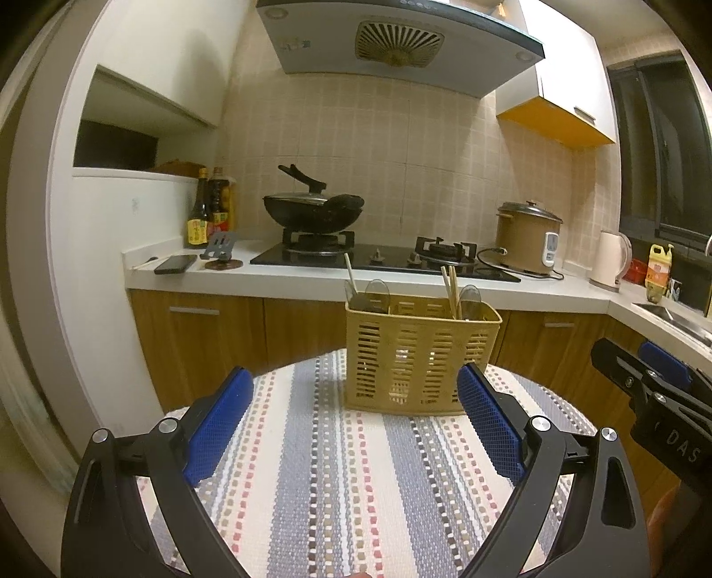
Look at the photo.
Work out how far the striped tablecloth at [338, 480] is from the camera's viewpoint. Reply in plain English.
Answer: The camera is 23.6 cm from the striped tablecloth at [338, 480].
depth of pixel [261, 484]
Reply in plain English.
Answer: About 22.0 cm from the camera.
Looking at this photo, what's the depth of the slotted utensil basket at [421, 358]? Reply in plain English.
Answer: Roughly 30.8 cm.
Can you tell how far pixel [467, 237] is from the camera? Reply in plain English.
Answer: 113.3 cm from the camera.
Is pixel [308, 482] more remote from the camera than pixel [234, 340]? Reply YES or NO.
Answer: NO
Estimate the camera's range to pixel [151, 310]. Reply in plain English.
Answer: Close to 55.3 cm.
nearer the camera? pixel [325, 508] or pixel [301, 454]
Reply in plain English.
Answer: It's pixel [325, 508].
